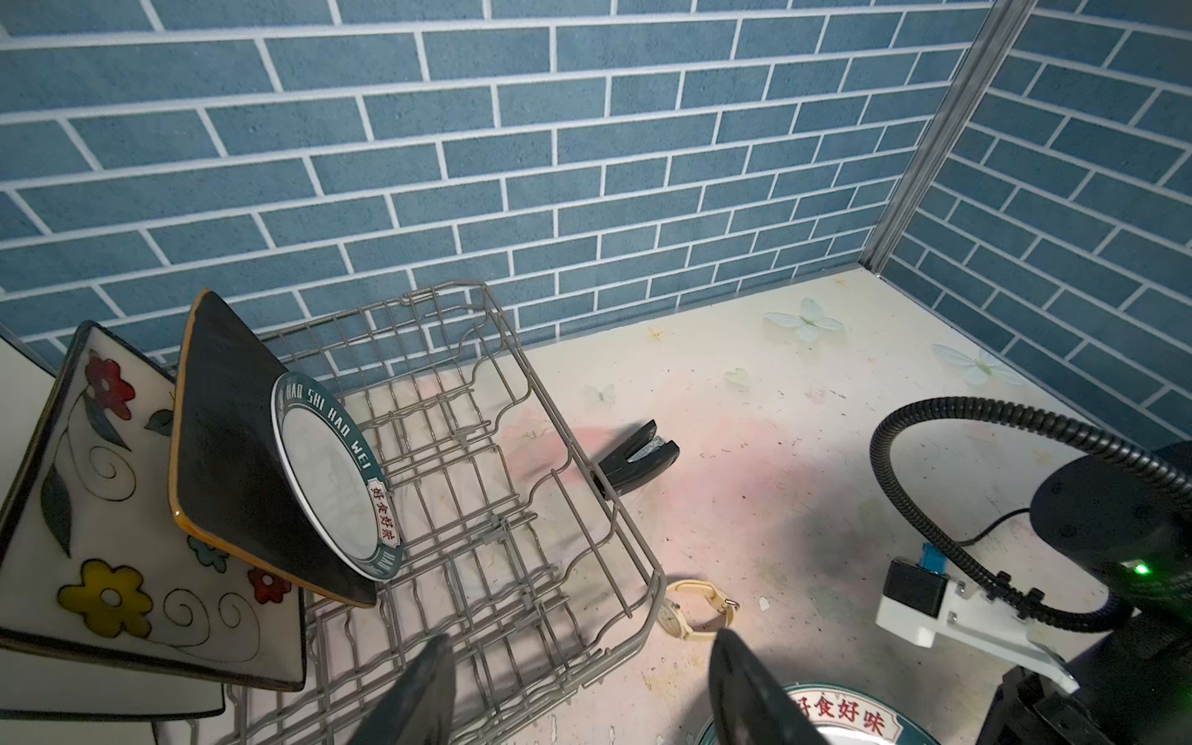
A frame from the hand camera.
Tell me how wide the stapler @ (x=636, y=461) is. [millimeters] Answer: 49 millimeters
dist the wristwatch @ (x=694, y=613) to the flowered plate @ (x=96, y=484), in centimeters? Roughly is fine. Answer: 43 centimeters
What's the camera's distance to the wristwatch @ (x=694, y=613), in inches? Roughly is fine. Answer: 15 inches
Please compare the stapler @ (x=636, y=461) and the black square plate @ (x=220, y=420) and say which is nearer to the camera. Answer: the black square plate
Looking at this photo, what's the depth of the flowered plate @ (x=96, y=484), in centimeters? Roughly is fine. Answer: 24 centimeters
